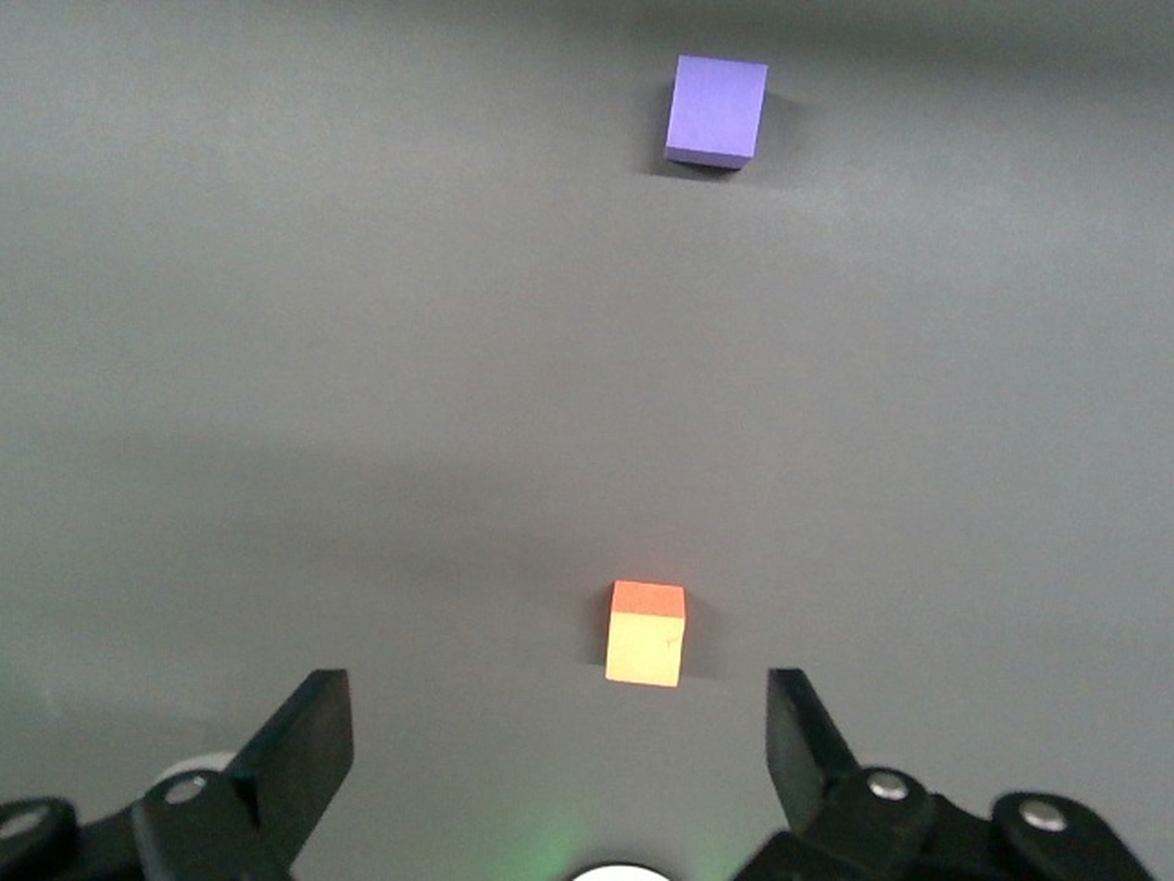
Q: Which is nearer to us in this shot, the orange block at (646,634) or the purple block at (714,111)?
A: purple block
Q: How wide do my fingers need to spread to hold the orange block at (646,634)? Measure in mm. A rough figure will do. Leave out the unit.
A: 63
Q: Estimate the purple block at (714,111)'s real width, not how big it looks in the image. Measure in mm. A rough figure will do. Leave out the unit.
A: 65
